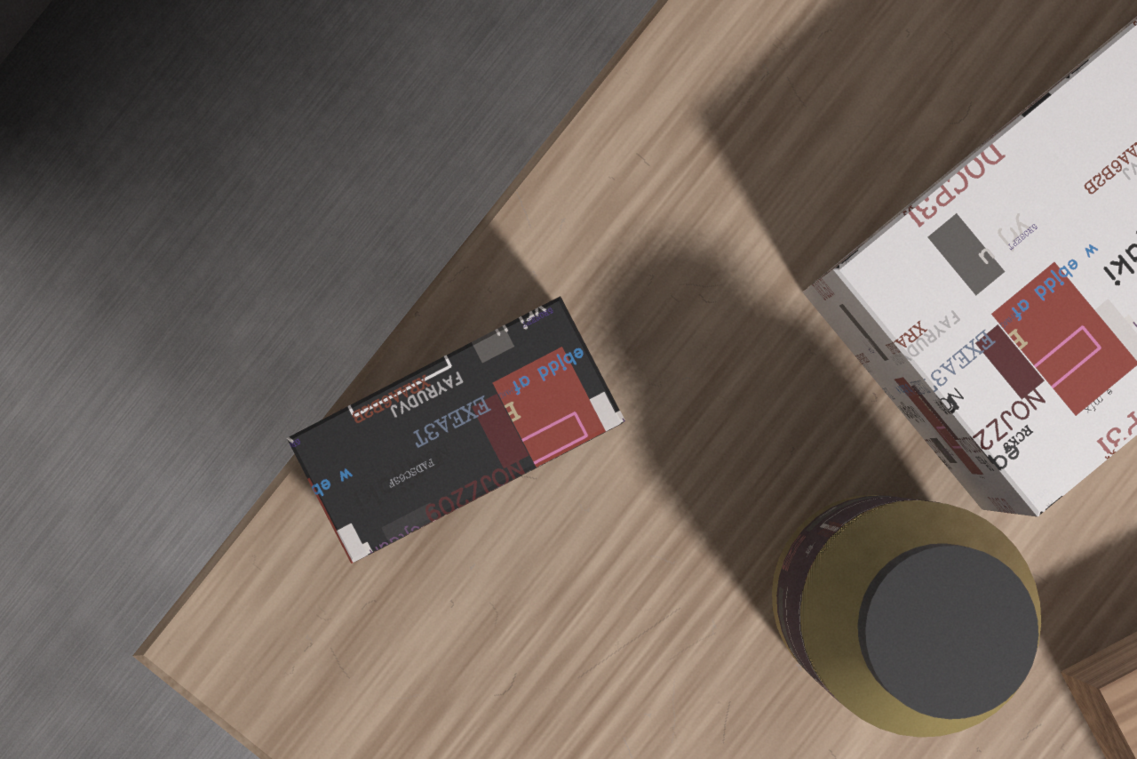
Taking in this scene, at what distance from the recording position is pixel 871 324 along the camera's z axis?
52.9 cm

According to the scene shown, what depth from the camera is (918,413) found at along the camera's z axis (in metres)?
0.57

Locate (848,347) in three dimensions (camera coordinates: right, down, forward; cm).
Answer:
(6.1, -0.7, 58.9)

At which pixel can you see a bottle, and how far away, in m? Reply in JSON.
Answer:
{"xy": [908, 611], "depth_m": 0.466}

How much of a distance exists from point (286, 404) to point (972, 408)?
90.3cm

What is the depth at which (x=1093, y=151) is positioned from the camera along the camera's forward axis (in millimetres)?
520

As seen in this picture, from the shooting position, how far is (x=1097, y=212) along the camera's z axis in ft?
1.71

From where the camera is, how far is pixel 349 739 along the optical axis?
1.932 feet

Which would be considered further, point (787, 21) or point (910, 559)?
point (787, 21)

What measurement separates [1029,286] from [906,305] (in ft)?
0.08

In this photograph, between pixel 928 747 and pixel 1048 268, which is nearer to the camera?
pixel 1048 268

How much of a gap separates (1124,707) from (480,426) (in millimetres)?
143

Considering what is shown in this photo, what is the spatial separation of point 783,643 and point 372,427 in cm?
11.3

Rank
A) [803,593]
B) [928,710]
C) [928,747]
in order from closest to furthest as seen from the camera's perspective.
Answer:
[928,710], [803,593], [928,747]

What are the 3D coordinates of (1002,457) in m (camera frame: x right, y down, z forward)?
(0.084, 0.015, 0.518)

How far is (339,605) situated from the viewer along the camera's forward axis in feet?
1.94

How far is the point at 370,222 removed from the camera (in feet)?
4.58

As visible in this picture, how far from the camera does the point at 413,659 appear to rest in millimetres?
589
